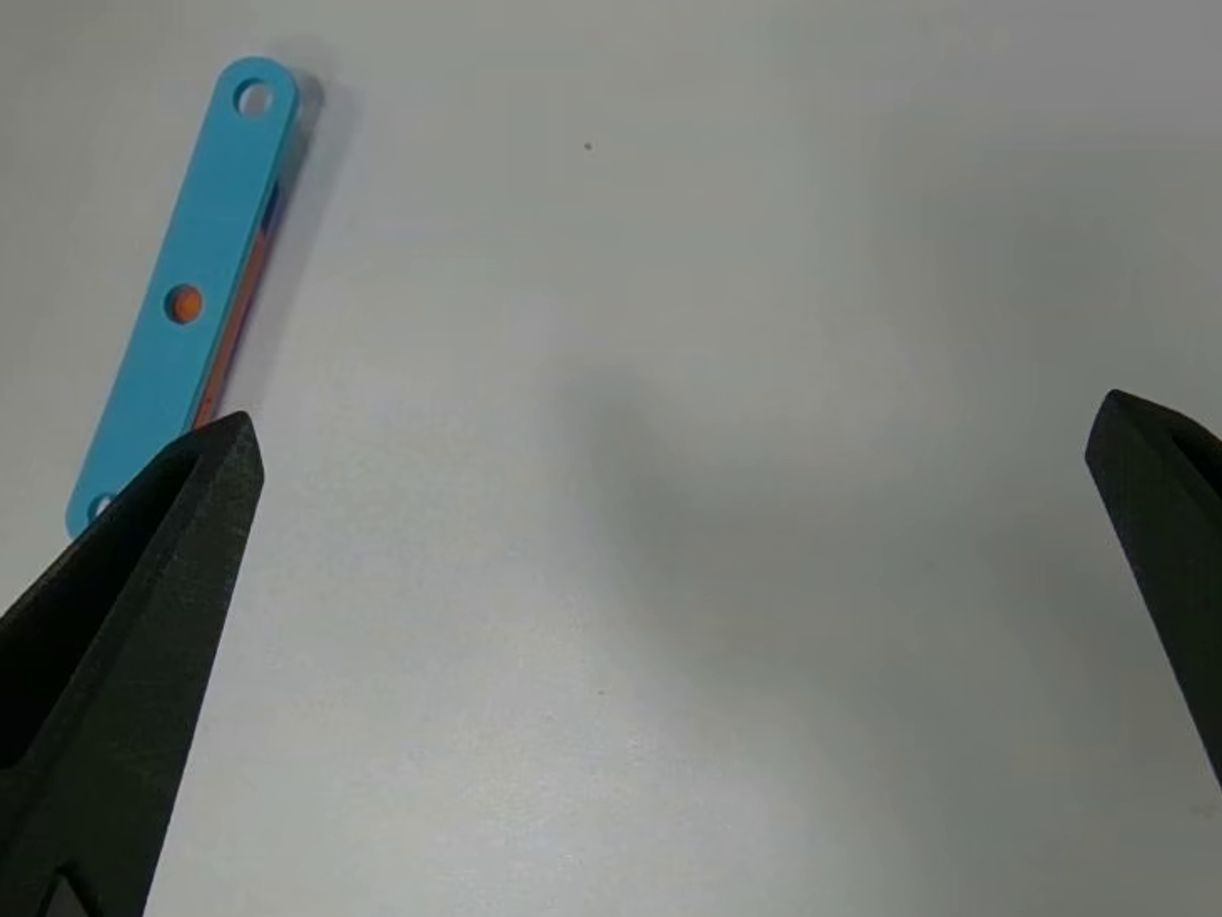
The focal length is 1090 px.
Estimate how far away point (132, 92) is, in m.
0.265
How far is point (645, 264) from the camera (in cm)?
24.3
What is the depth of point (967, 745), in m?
0.221
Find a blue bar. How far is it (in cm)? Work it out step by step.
Position in the image: (194, 283)
Opposite edges: (145, 290), (239, 324)
Size in pixels = sqrt((239 - 145)^2 + (324 - 290)^2) = 100 px
Actual size ≈ 2.2 cm
Distance = focal length * actual size / size in pixels = 1090 * 2.2 / 100 = 24.0 cm
